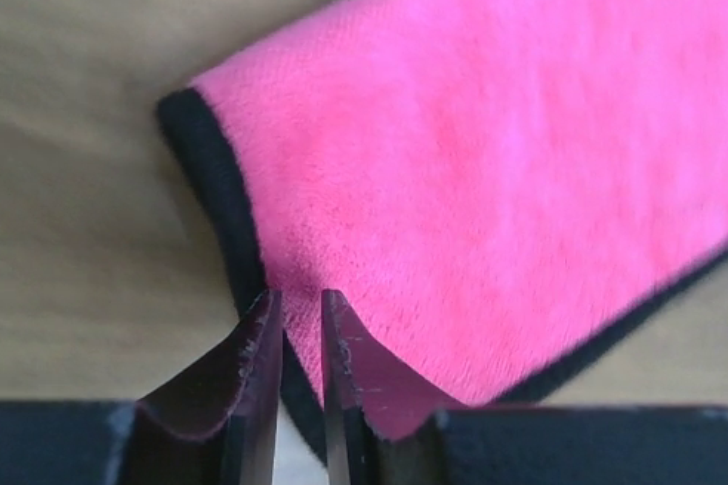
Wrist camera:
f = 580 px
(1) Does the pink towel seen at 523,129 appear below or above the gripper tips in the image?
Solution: above
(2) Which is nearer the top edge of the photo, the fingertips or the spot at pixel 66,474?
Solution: the fingertips
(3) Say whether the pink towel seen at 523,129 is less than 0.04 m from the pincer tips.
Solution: no
